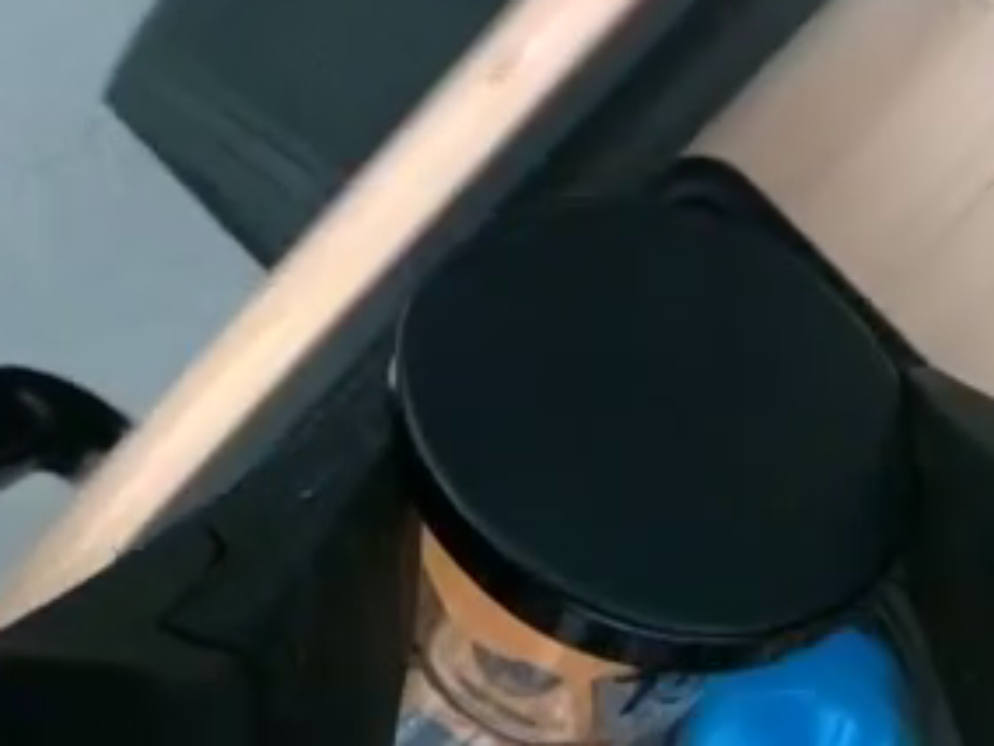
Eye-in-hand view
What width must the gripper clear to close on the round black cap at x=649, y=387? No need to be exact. 4 centimeters.
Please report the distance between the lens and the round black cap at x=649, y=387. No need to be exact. 10 centimeters.
